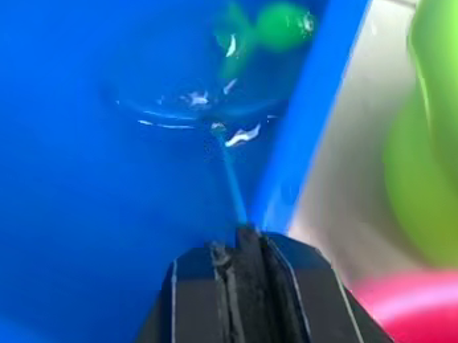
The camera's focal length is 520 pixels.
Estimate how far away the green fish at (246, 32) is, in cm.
19.1
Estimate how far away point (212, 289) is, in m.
0.071
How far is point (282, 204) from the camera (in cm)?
11.8
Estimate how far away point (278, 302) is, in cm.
7.2
